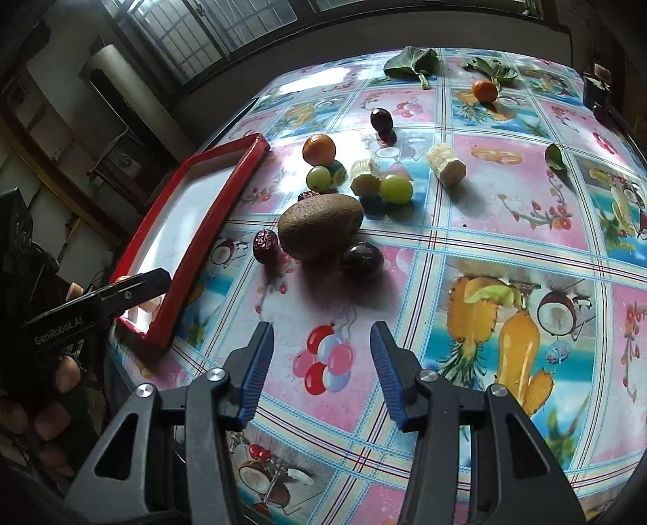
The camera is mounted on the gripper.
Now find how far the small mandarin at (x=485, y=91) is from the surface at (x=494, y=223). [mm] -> 209mm
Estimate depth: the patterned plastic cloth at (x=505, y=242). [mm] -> 137mm
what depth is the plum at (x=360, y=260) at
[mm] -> 153mm
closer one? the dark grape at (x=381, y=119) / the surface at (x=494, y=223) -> the surface at (x=494, y=223)
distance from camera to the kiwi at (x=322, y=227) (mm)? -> 160mm
